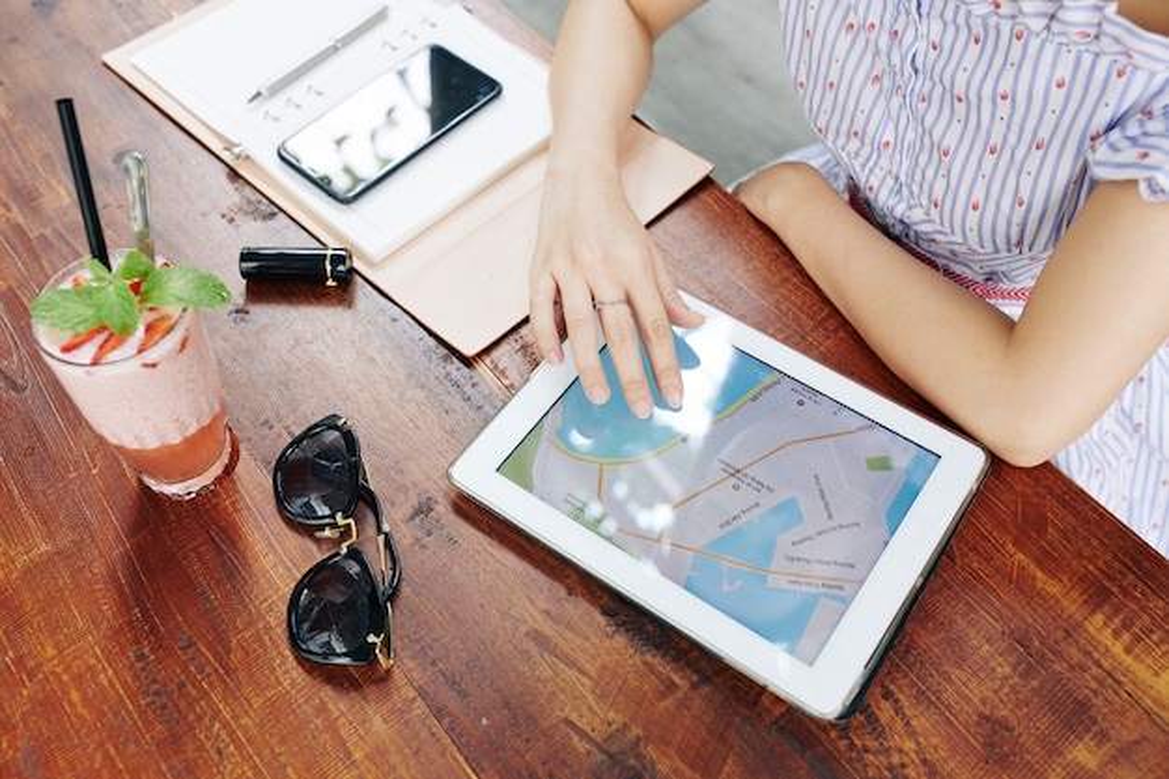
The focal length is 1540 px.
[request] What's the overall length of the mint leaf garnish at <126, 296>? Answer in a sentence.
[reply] That's around 9.4cm.
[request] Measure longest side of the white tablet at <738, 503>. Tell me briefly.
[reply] 25.4cm, roughly.
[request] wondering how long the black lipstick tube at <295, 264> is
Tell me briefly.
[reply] Estimated 6.7cm.
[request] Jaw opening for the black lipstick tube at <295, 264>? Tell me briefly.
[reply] Just about 2.0cm.
